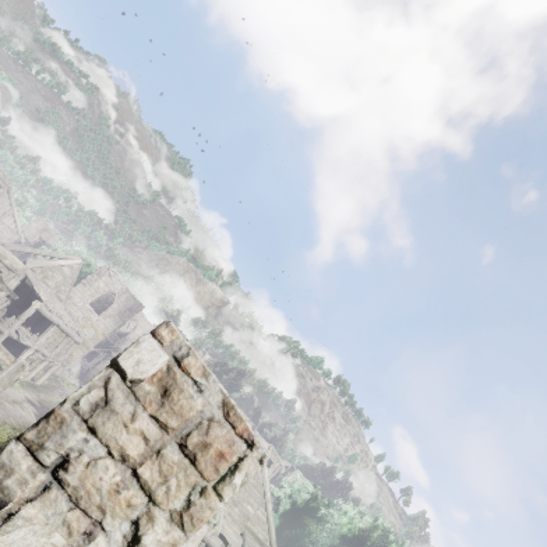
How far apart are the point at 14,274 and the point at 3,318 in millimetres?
2987

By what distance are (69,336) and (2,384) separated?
94.1 feet

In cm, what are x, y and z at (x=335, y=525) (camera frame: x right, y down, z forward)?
(598, 2438, 3964)

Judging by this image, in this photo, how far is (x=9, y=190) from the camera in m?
51.2

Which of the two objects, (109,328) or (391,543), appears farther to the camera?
(109,328)

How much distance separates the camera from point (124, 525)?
2.86m

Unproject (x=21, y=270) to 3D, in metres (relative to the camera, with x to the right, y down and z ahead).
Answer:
(-15.63, 0.11, 28.99)

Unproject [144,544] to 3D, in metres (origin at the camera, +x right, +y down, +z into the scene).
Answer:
(-0.88, 1.87, 2.87)

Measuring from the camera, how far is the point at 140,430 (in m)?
3.03

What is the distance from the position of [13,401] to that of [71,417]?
92.3 feet

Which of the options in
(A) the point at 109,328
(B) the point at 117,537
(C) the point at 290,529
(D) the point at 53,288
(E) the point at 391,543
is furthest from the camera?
(A) the point at 109,328

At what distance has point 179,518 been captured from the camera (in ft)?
9.70

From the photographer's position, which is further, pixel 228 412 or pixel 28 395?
pixel 28 395

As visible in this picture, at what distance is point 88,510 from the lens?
2.83m

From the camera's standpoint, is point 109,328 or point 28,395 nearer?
point 28,395

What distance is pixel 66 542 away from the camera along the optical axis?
2.75 m

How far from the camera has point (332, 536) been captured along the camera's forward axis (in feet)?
120

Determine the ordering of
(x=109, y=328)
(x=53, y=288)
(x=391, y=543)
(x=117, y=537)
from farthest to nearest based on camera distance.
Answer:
1. (x=109, y=328)
2. (x=53, y=288)
3. (x=391, y=543)
4. (x=117, y=537)

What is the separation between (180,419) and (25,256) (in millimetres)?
81451

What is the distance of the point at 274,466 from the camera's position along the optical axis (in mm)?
42739

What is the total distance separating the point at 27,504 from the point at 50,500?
0.43 feet

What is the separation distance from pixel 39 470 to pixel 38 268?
3111cm

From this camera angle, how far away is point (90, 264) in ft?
187
